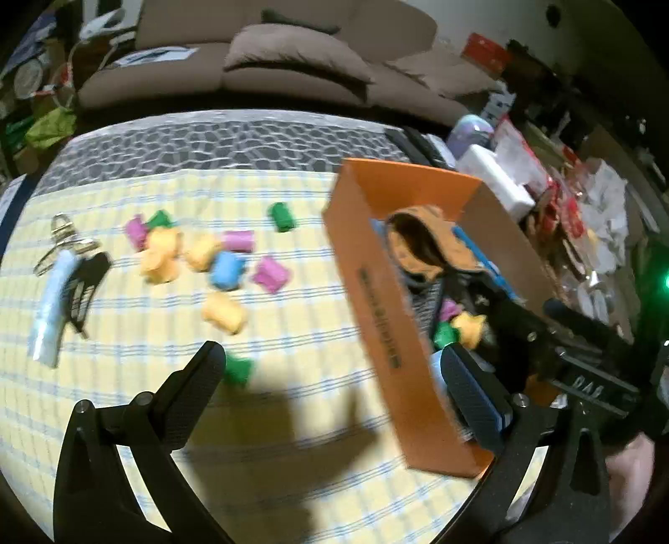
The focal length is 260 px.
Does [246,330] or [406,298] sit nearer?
[406,298]

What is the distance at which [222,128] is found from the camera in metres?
0.371

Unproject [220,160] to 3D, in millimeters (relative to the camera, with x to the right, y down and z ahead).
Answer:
(-162, -159, 327)

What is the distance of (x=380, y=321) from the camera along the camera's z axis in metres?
0.207

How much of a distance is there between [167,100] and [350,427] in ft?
3.361

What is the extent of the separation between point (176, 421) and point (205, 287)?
0.179 metres

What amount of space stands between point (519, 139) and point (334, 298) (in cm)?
52.0

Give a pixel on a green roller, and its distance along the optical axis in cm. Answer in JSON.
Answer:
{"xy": [237, 372], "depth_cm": 18.5}

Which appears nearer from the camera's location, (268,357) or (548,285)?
(268,357)

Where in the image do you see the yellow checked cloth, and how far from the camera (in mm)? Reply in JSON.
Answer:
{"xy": [125, 376], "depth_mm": 154}

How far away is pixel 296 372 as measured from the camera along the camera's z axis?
0.692 ft

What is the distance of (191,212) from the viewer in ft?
0.855

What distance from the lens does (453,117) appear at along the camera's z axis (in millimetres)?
1045

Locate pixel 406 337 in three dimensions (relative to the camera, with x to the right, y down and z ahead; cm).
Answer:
(5.2, 4.7, 17.3)

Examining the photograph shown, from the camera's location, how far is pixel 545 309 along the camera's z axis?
19.6 cm

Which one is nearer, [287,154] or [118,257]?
[118,257]

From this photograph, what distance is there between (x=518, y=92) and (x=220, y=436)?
8.033 ft

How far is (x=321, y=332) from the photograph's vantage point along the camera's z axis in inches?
9.39

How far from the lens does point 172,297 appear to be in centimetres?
20.7
